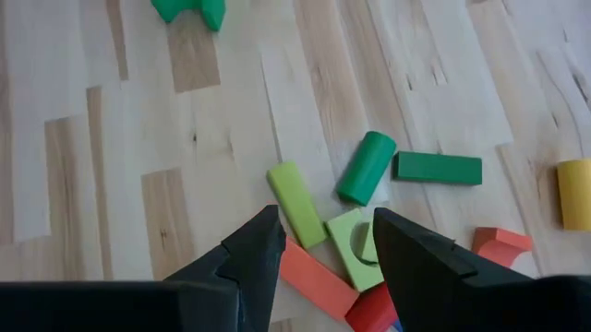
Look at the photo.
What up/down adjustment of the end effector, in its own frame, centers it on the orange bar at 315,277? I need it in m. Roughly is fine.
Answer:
Down: 0.12 m
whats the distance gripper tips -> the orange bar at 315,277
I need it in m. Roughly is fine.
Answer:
0.16 m
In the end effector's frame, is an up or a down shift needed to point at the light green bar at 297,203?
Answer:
Down
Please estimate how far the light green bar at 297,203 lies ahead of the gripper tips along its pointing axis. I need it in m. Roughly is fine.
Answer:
0.13 m
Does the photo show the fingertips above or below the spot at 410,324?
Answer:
Above
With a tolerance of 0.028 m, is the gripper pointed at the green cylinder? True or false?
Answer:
False
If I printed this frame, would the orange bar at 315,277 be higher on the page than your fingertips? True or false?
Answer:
False
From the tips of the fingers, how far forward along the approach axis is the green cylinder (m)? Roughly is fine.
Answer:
0.14 m
